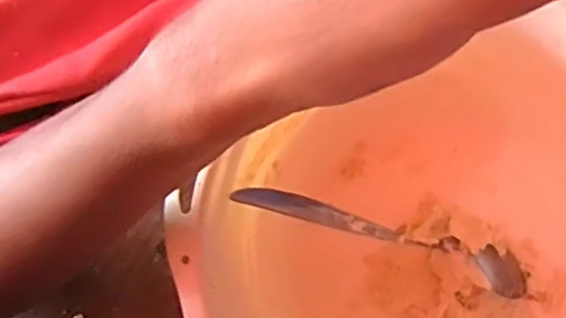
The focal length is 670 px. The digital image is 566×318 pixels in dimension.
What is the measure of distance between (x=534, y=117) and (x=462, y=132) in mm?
40

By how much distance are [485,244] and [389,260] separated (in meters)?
0.054

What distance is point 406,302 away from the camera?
0.365 metres

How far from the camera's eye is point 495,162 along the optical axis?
15.33 inches

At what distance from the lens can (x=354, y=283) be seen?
1.228 feet

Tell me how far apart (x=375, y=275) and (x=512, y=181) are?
0.097 m

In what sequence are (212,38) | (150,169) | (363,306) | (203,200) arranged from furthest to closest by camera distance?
(363,306), (203,200), (150,169), (212,38)

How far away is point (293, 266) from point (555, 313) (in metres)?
0.148

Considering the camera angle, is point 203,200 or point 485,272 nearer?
point 203,200

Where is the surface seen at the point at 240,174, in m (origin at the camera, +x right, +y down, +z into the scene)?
(-0.020, 0.008, 0.316)

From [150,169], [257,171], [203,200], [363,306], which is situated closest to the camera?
[150,169]

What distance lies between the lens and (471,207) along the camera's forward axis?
389 millimetres

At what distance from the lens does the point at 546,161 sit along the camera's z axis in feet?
1.249

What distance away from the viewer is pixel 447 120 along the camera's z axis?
39.5 cm

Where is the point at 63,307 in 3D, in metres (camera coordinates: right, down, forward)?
(-0.124, 0.084, 0.375)

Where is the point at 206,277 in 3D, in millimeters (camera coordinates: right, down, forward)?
(-33, 51, 288)

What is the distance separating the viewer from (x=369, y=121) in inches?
15.58

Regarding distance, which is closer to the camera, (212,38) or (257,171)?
(212,38)

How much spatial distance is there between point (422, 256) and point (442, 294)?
2.3cm

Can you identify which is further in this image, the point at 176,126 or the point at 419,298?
the point at 419,298

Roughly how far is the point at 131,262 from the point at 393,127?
170 millimetres

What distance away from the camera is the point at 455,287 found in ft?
1.149

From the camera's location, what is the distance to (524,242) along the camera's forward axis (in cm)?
38.2
